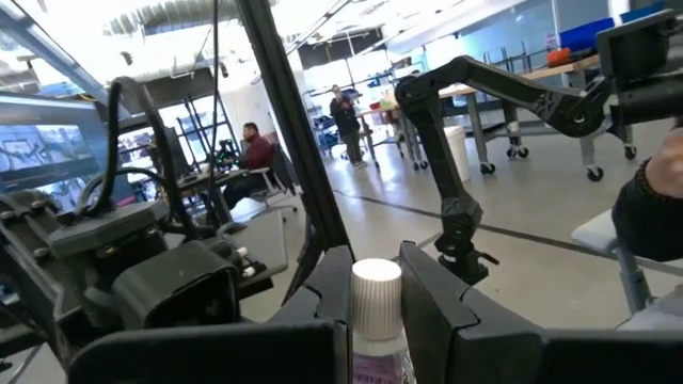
What's the distance from my viewpoint to the white cap at pixel (376,309) in centimeters? Round it. -> 9 centimetres.
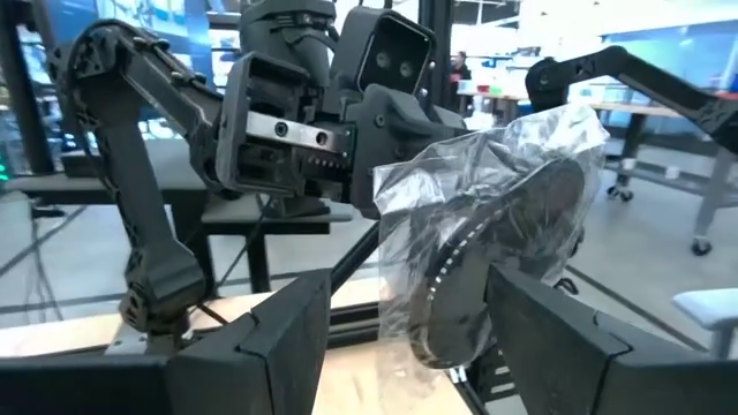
What's the distance from my viewpoint to the spot at (70,247) in centimeters? Round it. -> 268 centimetres.
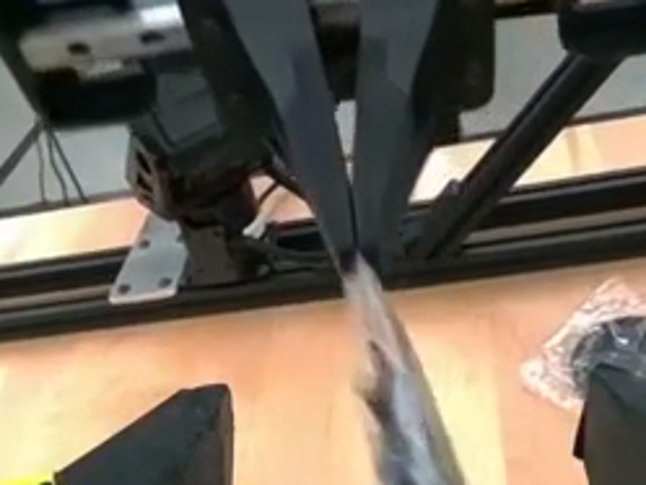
What's the distance from my viewpoint to the spot at (364,53) in centimeters? Round it. -> 19 centimetres.
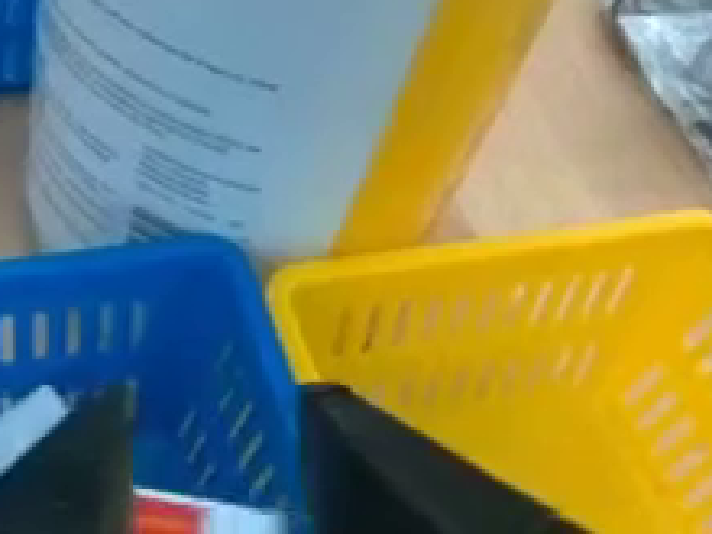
What's the distance from my viewpoint to the spot at (548,254) in centimeters? Round it. -> 24 centimetres.
